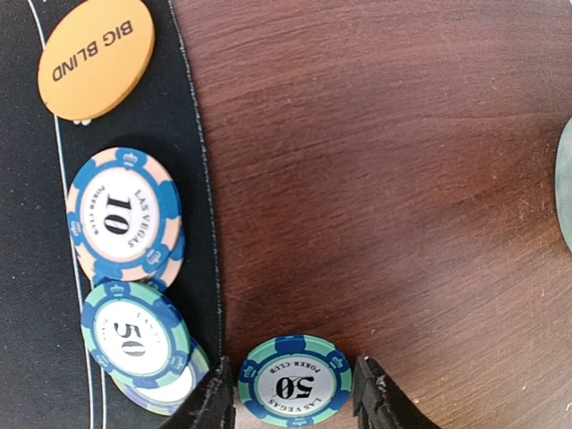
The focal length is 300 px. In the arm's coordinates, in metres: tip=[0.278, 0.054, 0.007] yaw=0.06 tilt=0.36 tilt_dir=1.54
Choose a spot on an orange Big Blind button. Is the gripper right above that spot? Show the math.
Orange Big Blind button: at (98, 51)
Spot straight below the gripper: (295, 374)
Offset right in the image ≈ -0.063 m
Offset up in the image ≈ 0.111 m
Image right, in the arm's axes = (cos(yaw), sin(yaw)) = (cos(0.06), sin(0.06)) = (0.998, 0.060)
Image up, in the arm's axes = (-sin(yaw), cos(yaw)) = (-0.060, 0.998)
Move = offset right × image right + offset up × image up = -0.063 × (0.998, 0.060) + 0.111 × (-0.060, 0.998) = (-0.070, 0.107) m
Target = tip + move = (0.278, 0.054) + (-0.070, 0.107) = (0.208, 0.161) m
Distance to move = √((-0.070)² + 0.107²) = 0.128 m
Lined up (within 0.02 m)? 0.128 ≥ 0.02, so no
